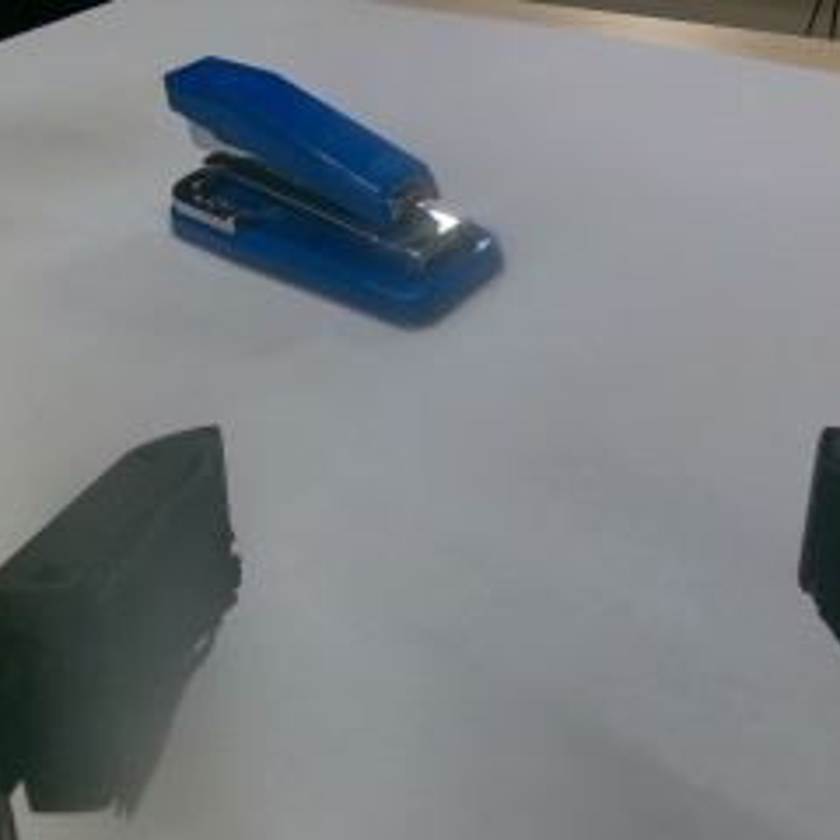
Input: The stapler @ (306, 201) — how wide is it in reality?
(1) 2.6 cm (2) 5.5 cm
Output: (2)
